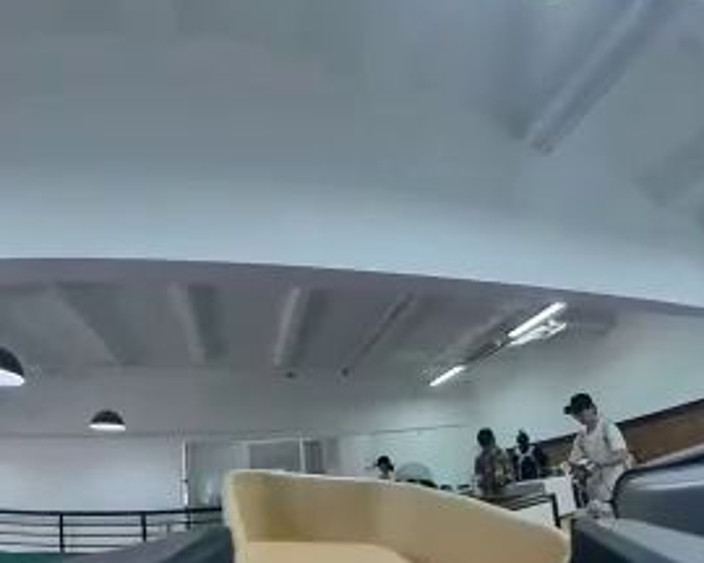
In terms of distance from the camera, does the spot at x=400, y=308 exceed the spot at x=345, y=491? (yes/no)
yes
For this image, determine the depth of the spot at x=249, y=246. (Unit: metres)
1.77
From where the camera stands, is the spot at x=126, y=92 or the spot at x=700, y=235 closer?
spot at x=126, y=92
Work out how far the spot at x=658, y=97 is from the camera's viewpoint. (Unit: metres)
2.47
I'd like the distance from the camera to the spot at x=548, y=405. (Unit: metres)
5.48
